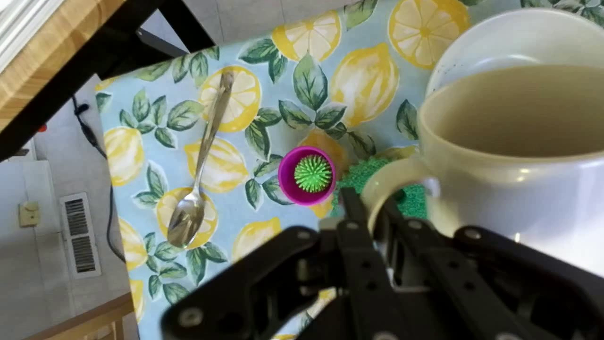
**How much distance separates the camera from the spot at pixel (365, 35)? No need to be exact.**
Roughly 36 cm from the viewpoint.

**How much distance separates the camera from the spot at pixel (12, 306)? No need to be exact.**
Roughly 124 cm from the viewpoint.

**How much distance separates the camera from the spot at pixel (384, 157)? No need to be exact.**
Roughly 36 cm from the viewpoint.

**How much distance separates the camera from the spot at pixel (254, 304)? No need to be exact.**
Roughly 9 cm from the viewpoint.

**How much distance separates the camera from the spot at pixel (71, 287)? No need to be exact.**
Roughly 141 cm from the viewpoint.

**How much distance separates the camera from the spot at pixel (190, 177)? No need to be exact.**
Roughly 41 cm from the viewpoint.

